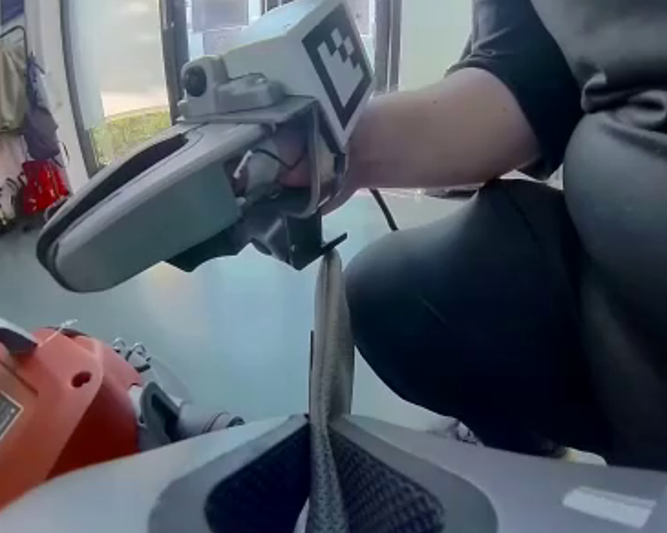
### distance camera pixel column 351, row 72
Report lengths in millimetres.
139 mm

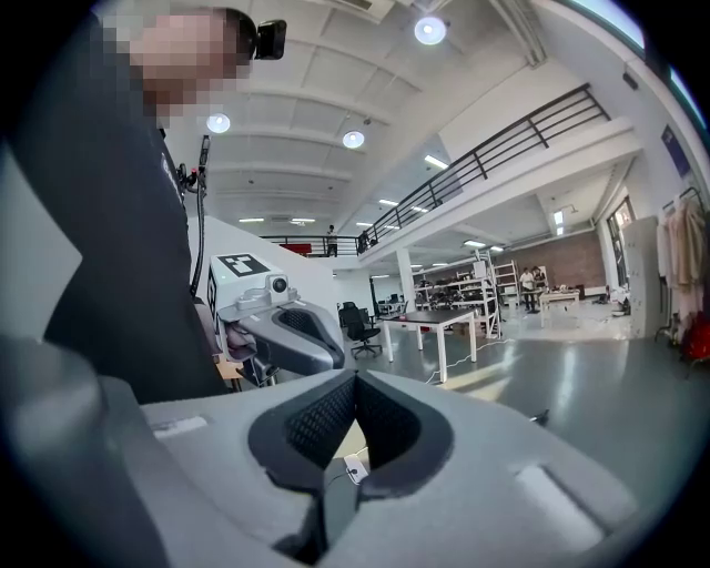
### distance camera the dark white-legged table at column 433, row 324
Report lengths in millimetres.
1683 mm

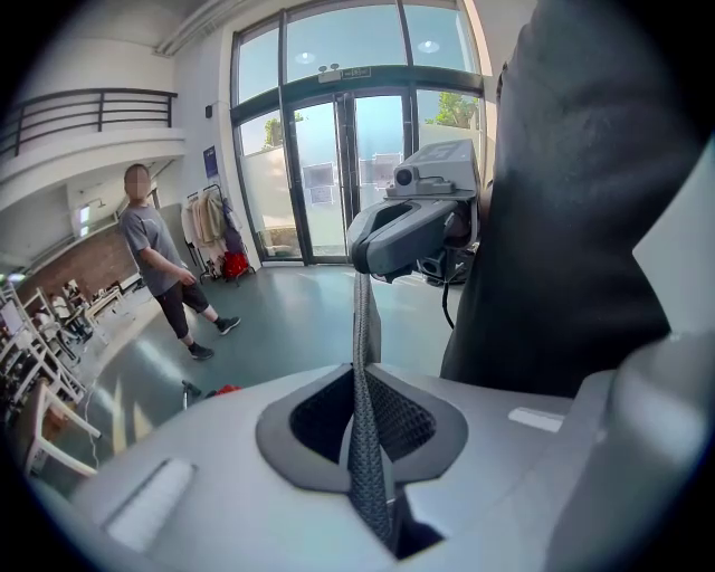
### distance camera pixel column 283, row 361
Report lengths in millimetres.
1215 mm

